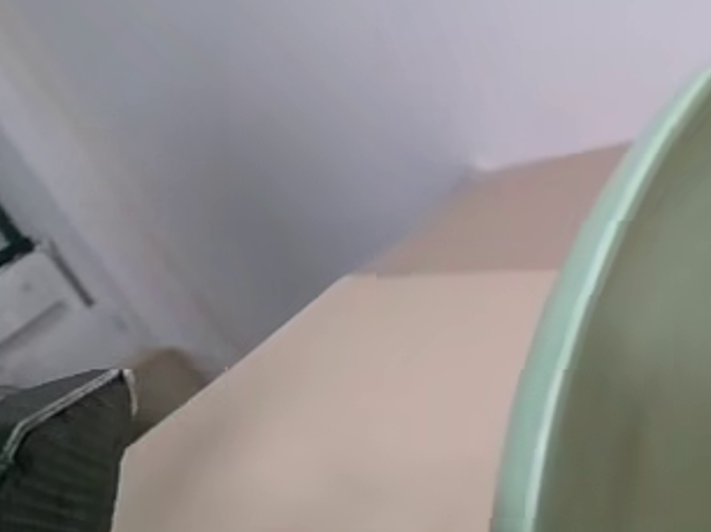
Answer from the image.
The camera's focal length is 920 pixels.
Tell me the distance from the viewpoint to the surface at (328, 319).
a. 79.9 cm
b. 49.3 cm
c. 129.4 cm
d. 30.4 cm
a
does the surface at (595, 296) sit closer to the lens than the surface at (210, 405) does
a. Yes
b. No
a
is the surface at (68, 530) behind the surface at (626, 168) depth-wise
a. Yes
b. No
b
what is distance of the surface at (554, 461) to the camera
a. 13.6 cm
b. 19.3 cm
c. 9.7 cm
d. 6.8 cm
c
What distance is the surface at (284, 368) from the camera at?
a. 16.2 cm
b. 160.9 cm
c. 34.8 cm
d. 74.9 cm
d
Checking: how far is the surface at (210, 405) from the surface at (595, 296)?
a. 69.8 cm
b. 27.3 cm
c. 43.7 cm
a
Estimate the real-world distance between the surface at (626, 168) and the surface at (328, 319).
a. 34.2 cm
b. 69.5 cm
c. 8.3 cm
d. 16.8 cm
b
What's the spatial distance between the surface at (554, 461) and the surface at (68, 530)?
a. 5.0 cm
b. 2.4 cm
c. 1.1 cm
d. 0.5 cm
a
